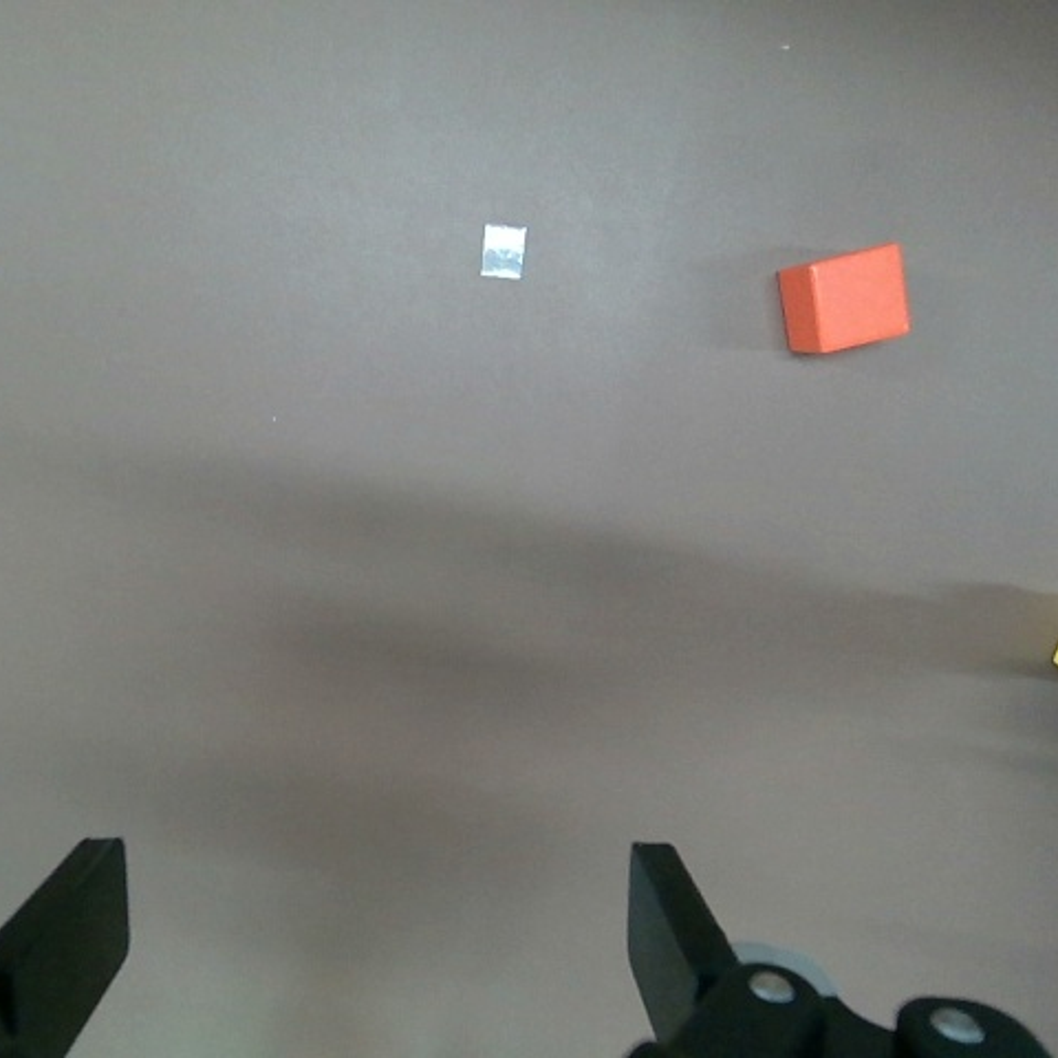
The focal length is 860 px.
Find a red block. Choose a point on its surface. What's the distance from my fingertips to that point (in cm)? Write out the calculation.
Where the fingertips would meet: pixel (380, 861), depth ≈ 16.4 cm
Red block: pixel (847, 298), depth ≈ 46.0 cm
Forward = object depth - fingertip depth = 46.0 - 16.4 = 29.6 cm
Right of the fingertips ≈ 23.4 cm
Down from the fingertips ≈ -19.2 cm
Straight-line distance = √(forward² + right² + down²) = √(29.6² + 23.4² + (-19.2)²) = 42.3 cm
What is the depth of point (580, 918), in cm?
61.1
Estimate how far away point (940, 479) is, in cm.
53.1
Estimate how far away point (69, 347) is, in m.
0.53
